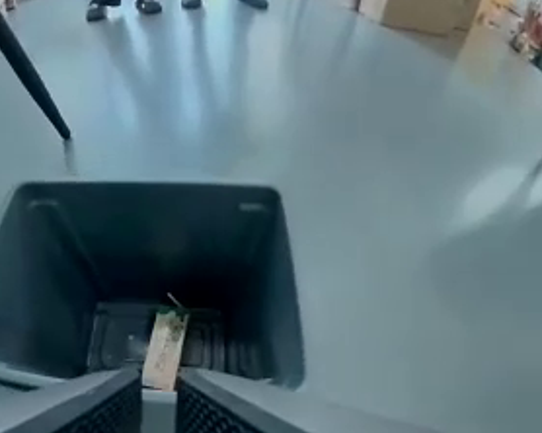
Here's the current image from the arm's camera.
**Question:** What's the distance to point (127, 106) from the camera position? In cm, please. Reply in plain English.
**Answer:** It's about 73.7 centimetres away.

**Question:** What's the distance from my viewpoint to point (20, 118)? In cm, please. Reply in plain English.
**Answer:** Roughly 64.1 centimetres.

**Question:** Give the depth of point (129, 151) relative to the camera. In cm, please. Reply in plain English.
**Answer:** 63.2 centimetres from the camera.

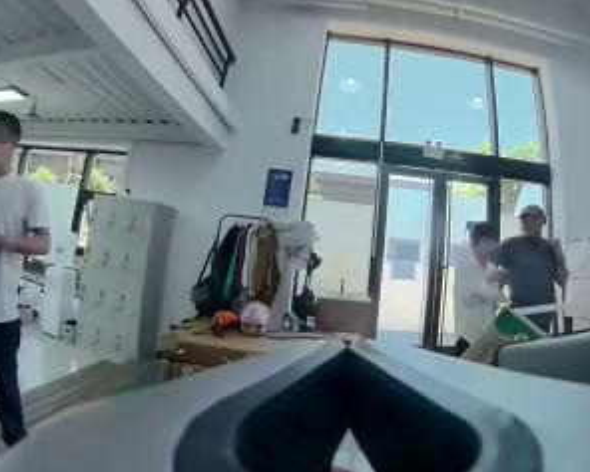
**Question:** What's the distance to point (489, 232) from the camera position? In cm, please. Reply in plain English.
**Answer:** It's about 172.5 centimetres away.

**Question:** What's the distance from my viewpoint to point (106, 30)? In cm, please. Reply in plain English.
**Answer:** Roughly 136.6 centimetres.

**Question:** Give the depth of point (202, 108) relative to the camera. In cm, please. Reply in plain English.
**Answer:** 266.4 centimetres from the camera.

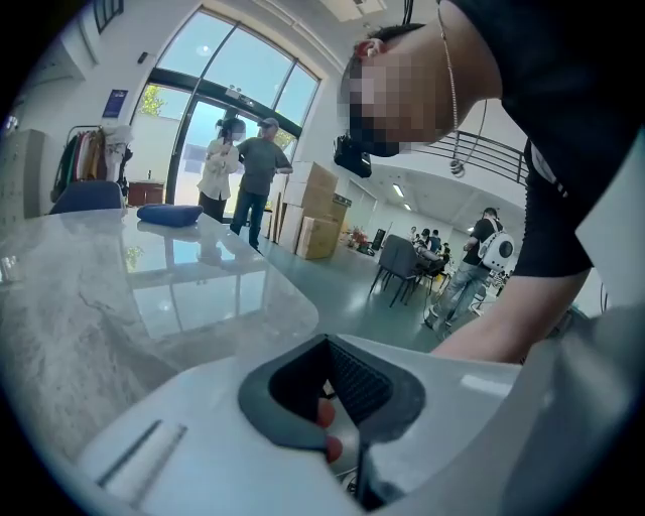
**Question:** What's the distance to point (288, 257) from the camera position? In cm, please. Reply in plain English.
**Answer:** It's about 222.6 centimetres away.

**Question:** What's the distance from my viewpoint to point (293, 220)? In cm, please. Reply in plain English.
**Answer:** Roughly 234.4 centimetres.

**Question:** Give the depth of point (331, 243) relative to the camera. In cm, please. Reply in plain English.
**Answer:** 271.2 centimetres from the camera.

